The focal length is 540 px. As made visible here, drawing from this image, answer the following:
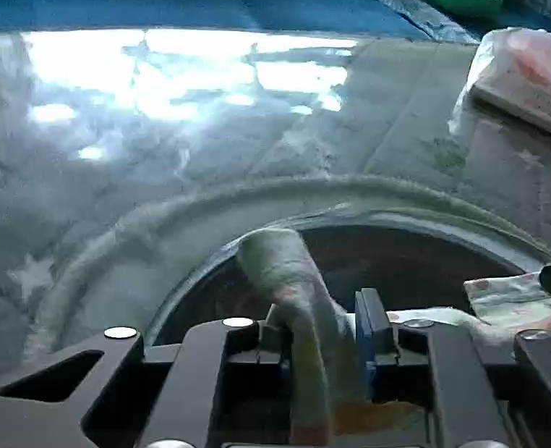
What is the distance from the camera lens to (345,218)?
29.0 centimetres

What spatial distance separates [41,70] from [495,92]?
1.166ft

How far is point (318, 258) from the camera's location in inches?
10.44

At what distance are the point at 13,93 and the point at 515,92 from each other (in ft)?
1.259

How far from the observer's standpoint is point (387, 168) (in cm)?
32.8

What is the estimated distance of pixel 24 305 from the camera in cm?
20.8

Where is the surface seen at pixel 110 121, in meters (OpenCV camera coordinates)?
(-0.101, -0.060, 0.310)

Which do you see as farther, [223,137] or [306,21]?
[306,21]

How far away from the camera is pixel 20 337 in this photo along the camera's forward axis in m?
0.197

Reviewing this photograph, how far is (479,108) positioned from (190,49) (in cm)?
24.1

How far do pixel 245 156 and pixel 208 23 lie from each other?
3.311ft

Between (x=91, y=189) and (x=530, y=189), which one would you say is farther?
(x=530, y=189)

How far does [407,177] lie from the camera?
0.325 meters

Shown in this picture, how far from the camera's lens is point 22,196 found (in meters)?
0.251

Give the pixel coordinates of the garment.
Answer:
[306,312]

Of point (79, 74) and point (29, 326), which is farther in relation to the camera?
point (79, 74)

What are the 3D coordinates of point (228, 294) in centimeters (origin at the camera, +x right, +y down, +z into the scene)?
(-2.1, 3.2, 23.9)

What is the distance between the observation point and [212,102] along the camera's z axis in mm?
346
